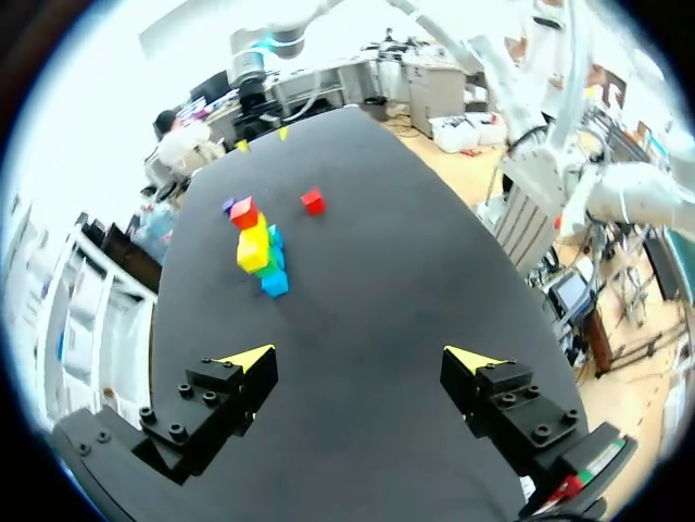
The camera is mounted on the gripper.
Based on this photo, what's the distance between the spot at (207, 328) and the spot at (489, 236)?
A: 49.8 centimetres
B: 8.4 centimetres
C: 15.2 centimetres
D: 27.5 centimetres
A
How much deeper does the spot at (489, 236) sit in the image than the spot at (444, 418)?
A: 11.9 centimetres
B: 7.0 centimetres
A
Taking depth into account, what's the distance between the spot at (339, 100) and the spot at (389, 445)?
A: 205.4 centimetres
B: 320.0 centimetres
B
